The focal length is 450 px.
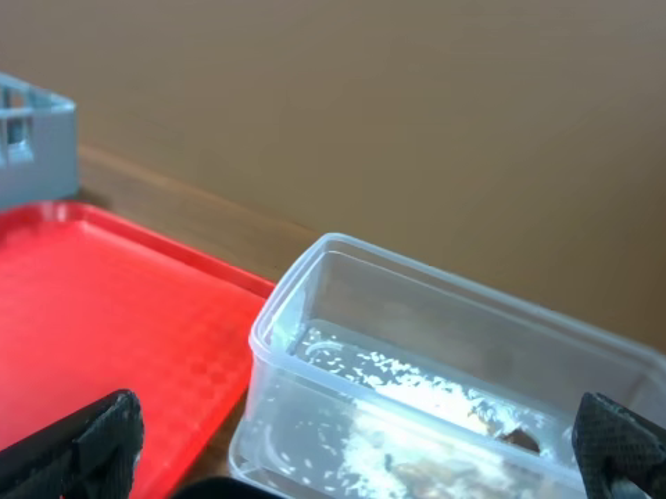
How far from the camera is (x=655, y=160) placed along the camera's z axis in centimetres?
49.1

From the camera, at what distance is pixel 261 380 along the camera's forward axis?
0.835 feet

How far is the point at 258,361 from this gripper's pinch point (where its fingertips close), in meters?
0.159

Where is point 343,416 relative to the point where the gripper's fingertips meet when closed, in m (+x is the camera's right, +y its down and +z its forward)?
(0.001, 0.060, 0.159)

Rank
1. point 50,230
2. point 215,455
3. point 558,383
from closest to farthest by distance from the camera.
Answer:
1. point 215,455
2. point 558,383
3. point 50,230

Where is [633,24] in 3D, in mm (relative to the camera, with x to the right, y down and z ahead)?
(317, -238, 452)

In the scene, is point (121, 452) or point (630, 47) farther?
point (630, 47)

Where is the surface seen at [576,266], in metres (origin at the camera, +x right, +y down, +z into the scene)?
(0.314, 0.022, 0.561)

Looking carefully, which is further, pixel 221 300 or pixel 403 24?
pixel 403 24

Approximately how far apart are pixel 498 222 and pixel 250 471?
42.7cm

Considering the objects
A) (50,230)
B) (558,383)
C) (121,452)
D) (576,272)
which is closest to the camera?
(121,452)

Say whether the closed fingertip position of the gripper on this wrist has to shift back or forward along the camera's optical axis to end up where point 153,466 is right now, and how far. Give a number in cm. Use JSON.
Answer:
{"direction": "forward", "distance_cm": 17.7}

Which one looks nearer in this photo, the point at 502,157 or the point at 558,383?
the point at 558,383

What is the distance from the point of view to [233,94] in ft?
1.982

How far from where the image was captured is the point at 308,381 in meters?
0.240

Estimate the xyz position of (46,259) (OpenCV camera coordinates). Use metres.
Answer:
(-0.257, 0.009, 0.417)

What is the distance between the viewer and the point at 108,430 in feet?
0.279

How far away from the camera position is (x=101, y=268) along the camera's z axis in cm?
43.0

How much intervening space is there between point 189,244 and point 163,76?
0.262 meters

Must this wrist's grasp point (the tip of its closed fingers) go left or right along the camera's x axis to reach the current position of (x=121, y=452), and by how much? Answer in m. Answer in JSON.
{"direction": "left", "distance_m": 0.046}

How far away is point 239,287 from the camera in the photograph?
0.462 metres

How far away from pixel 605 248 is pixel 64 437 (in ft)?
1.992

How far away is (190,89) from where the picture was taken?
61.8cm

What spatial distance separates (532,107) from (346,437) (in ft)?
1.408

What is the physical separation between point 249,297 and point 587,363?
0.316m

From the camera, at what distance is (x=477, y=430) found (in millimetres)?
366

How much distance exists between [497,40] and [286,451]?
469 millimetres
